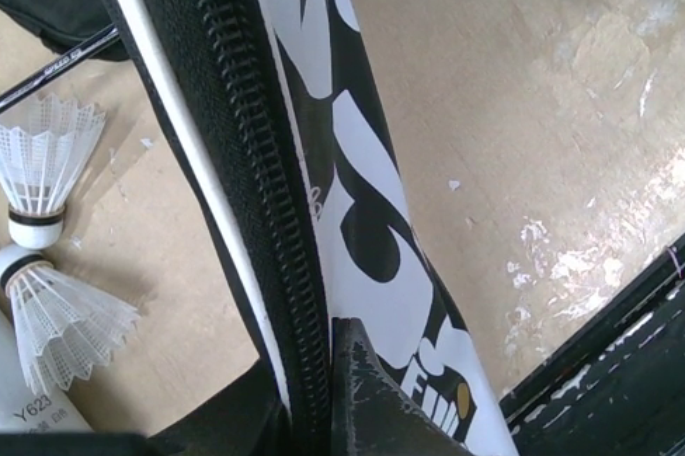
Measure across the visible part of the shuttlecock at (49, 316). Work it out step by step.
Physical span ≈ 4.7 cm
Endpoints: (22, 365), (71, 278)
Apparent span = sqrt((71 - 22)^2 + (365 - 278)^2) = 100 px
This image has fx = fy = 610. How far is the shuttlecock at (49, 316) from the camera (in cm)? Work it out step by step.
Distance = focal length * physical span / apparent span = 610 * 4.7 / 100 = 28.7 cm
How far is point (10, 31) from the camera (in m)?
0.325
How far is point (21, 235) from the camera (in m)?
0.314
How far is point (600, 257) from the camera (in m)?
0.299
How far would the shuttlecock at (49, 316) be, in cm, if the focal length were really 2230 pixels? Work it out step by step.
Distance = focal length * physical span / apparent span = 2230 * 4.7 / 100 = 104.8 cm
